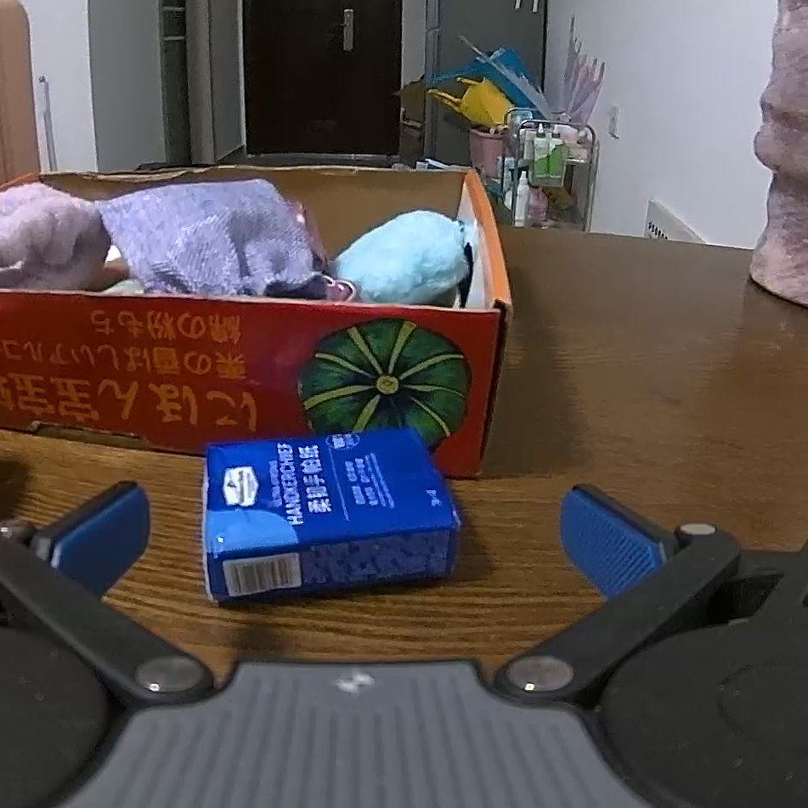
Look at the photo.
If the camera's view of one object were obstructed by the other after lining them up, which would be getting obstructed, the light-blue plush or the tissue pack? the light-blue plush
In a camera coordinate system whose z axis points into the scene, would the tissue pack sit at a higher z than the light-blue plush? no
